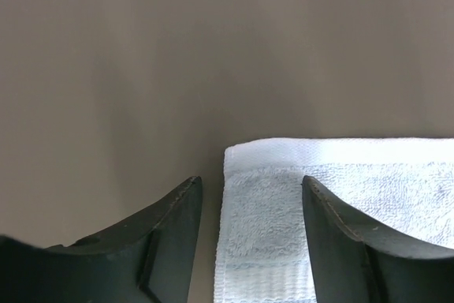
The off-center distance of the towel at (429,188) from the gripper centerline is 93 millimetres right.
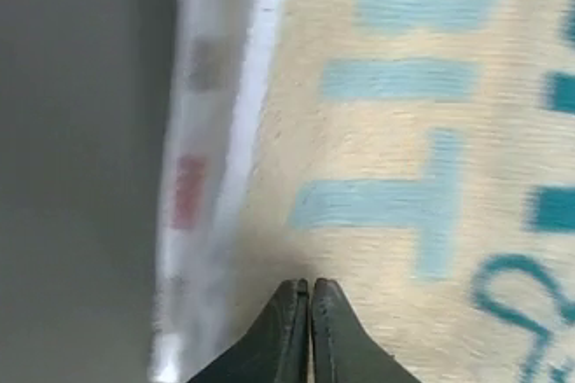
The off-center distance of the towel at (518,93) from the gripper centerline is 48 millimetres right.
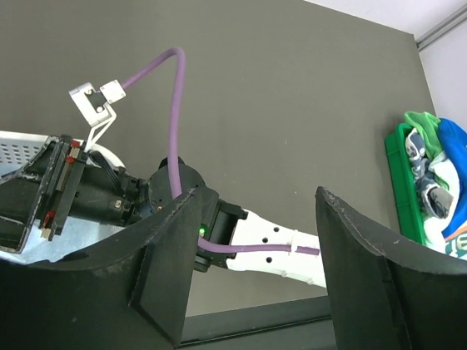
The off-center distance of the white basket at (10,149) from the gripper centerline is 320 millimetres left.
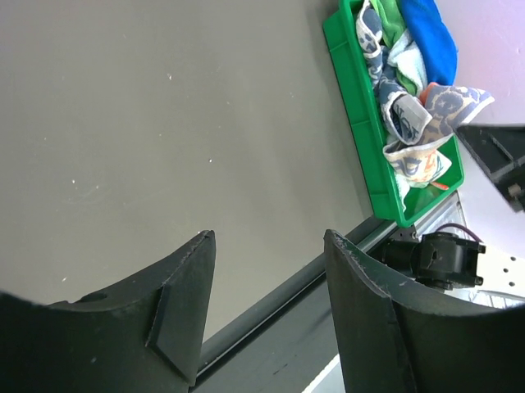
The off-center distance of the green tray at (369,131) from the gripper centerline is 160 millimetres right.
